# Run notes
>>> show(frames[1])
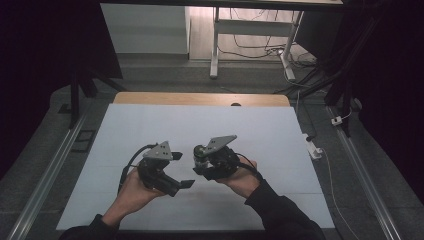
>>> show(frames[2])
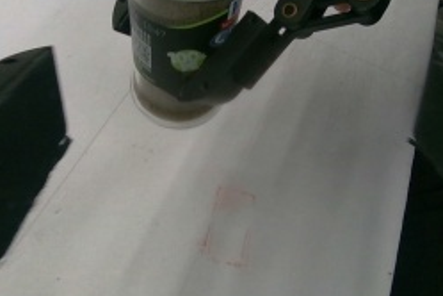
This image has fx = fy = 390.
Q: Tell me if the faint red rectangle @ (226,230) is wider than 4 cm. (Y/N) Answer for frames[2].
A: N
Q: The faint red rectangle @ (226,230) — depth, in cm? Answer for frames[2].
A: 22.8
